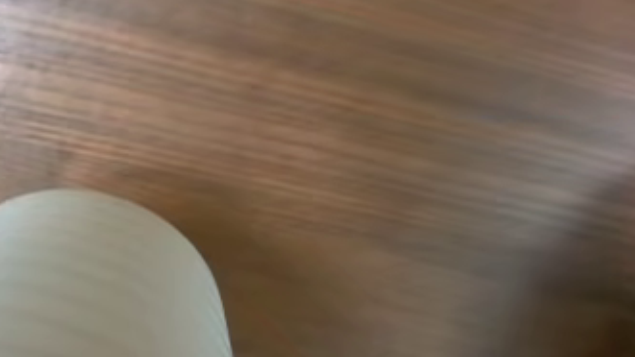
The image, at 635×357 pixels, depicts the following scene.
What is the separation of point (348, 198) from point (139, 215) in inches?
2.17

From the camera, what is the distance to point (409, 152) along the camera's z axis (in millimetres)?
169

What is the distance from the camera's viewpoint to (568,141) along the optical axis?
177 mm

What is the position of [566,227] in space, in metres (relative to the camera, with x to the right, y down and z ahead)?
(0.070, 0.014, 0.183)

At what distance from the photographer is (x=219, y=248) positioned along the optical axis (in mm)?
164

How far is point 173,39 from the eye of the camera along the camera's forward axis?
15.1cm

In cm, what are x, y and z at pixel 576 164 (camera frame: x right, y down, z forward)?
(7.0, -0.4, 17.9)

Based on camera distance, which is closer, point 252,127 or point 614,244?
point 252,127

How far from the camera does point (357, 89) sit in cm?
16.3

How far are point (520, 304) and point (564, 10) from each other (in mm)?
81

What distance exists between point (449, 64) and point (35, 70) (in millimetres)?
104

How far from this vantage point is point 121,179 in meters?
0.155

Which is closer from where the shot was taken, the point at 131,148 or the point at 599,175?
the point at 131,148

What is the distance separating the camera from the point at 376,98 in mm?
164

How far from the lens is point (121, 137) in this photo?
6.02 inches

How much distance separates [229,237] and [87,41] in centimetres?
6.0

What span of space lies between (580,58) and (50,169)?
140 mm

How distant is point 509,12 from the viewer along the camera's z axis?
16.7 cm

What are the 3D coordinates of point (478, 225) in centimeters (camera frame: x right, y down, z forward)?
(4.4, 1.3, 17.7)

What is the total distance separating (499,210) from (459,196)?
0.041 feet

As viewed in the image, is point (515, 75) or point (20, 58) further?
point (515, 75)
